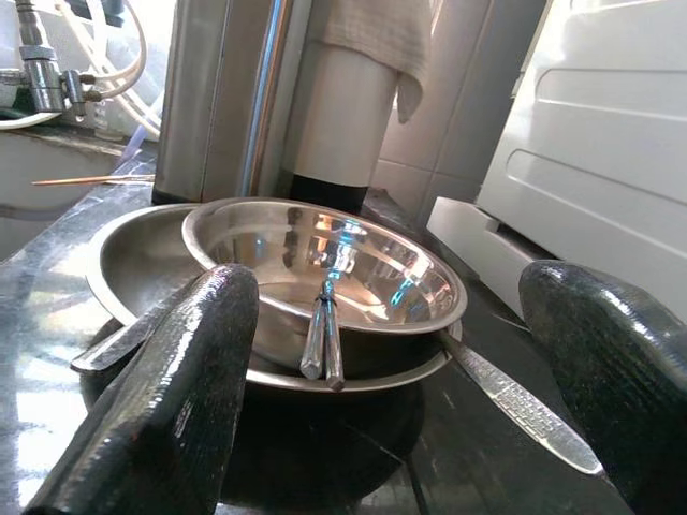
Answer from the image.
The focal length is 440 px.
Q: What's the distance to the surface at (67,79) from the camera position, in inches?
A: 14.7 inches
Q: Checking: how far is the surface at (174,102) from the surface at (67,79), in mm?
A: 114 millimetres
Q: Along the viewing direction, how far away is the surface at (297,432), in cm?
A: 17.6 centimetres
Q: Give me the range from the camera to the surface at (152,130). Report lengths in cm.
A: 49.9 centimetres
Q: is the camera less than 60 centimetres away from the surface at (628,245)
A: Yes
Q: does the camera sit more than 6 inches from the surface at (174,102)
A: Yes
